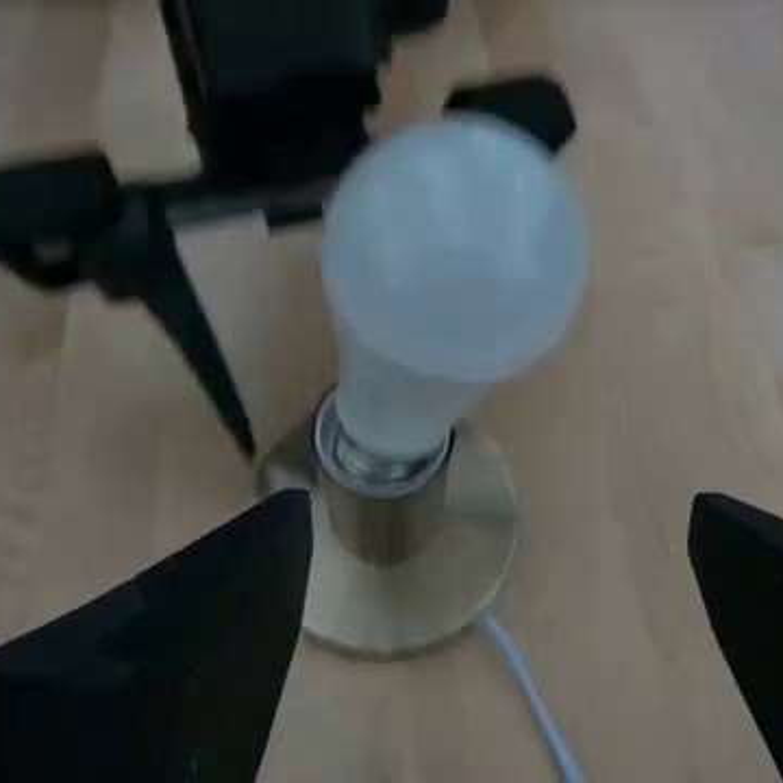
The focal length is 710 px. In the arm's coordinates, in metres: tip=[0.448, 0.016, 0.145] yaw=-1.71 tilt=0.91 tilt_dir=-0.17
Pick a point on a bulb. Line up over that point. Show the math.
Bulb: pixel (449, 229)
Spot straight below the gripper: (444, 686)
Offset right in the picture ≈ -0.007 m
Offset up in the picture ≈ 0.057 m
Picture right, in the arm's axes = (cos(yaw), sin(yaw)) = (cos(-1.71), sin(-1.71)) = (-0.139, -0.990)
Picture up, in the arm's axes = (-sin(yaw), cos(yaw)) = (0.990, -0.139)
Move = offset right × picture right + offset up × picture up = -0.007 × (-0.139, -0.990) + 0.057 × (0.990, -0.139) = (0.057, -0.001) m
Goal = tip + move = (0.448, 0.016) + (0.057, -0.001) = (0.505, 0.015) m
Distance to move = √(0.057² + (-0.001)²) = 0.057 m
Lined up before moving (within 0.02 m)? 0.057 ≥ 0.02, so no
